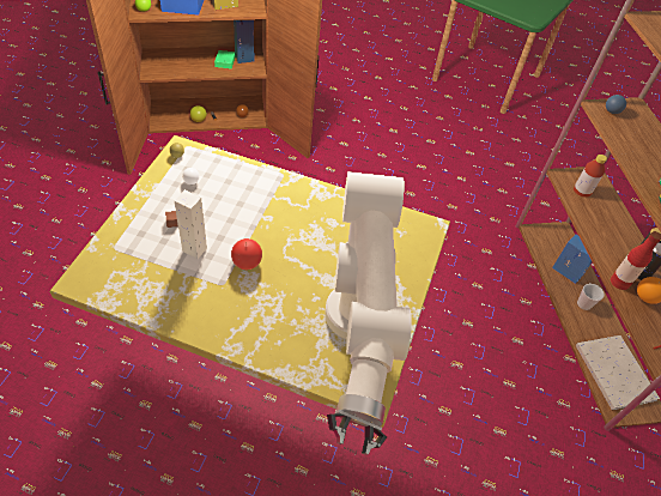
Say the depth of the spot at pixel [373, 445]. -> approx. 3.5 feet
What's the camera's distance to the box seen at [190, 224]? -> approx. 4.3 feet
Which is farther out, the spot at pixel [599, 115] or the spot at pixel [173, 219]? -> the spot at pixel [599, 115]
between the spot at pixel [347, 170] and the spot at pixel [359, 485] which is further from camera -> the spot at pixel [347, 170]
